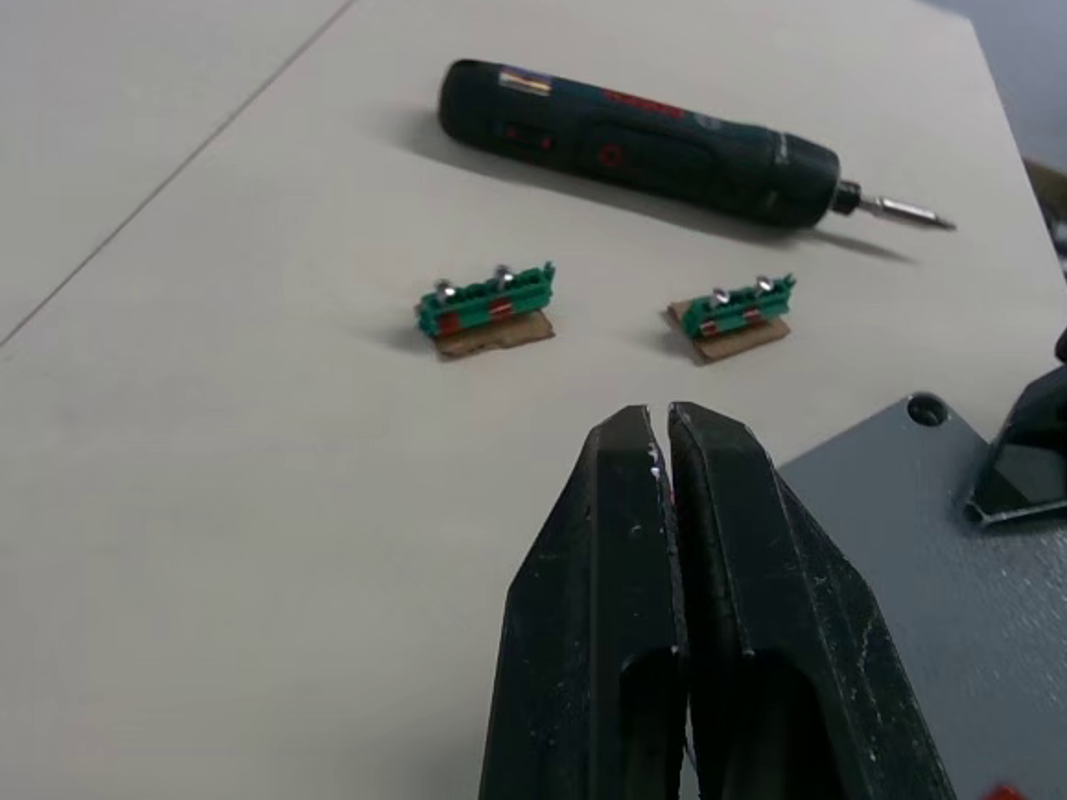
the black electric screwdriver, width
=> About 1.4 inches.
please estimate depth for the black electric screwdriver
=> About 12.2 inches.
